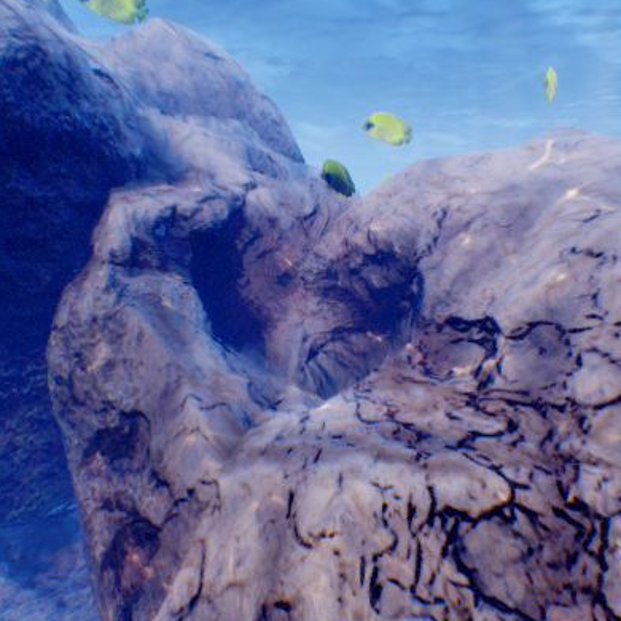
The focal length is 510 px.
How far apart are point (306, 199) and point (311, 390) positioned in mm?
2140

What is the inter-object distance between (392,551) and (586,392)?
1533 mm

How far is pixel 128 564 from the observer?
421 centimetres

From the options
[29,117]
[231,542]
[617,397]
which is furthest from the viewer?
[29,117]

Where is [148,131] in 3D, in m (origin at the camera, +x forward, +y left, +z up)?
(5.66, 1.80, 2.02)

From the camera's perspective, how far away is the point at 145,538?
417 cm

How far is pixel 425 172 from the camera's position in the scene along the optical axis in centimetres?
544

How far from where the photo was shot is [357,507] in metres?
2.91

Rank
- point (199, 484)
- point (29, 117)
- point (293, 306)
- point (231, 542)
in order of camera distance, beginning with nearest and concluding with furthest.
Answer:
point (231, 542) < point (199, 484) < point (29, 117) < point (293, 306)

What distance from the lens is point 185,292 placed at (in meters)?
4.71

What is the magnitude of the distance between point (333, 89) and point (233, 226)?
871 inches

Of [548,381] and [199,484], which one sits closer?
[548,381]

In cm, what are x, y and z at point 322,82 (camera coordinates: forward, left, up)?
(2360, -60, 1090)

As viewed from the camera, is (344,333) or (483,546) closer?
(483,546)

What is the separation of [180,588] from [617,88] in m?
24.8

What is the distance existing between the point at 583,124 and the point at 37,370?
3004 cm

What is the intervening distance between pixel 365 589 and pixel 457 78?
2269 centimetres

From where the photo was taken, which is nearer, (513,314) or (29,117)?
(513,314)

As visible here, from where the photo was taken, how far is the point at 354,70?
2157 cm

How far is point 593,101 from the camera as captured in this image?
22646mm

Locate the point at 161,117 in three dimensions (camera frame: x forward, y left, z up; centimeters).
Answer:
(574, 168, 221)

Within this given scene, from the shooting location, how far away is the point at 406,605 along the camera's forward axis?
2.80 metres

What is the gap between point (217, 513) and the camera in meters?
3.51
